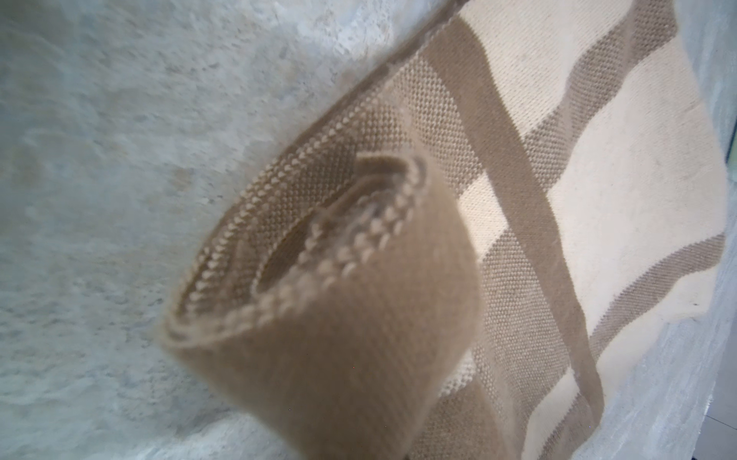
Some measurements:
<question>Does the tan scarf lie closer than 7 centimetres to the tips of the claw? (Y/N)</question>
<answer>N</answer>
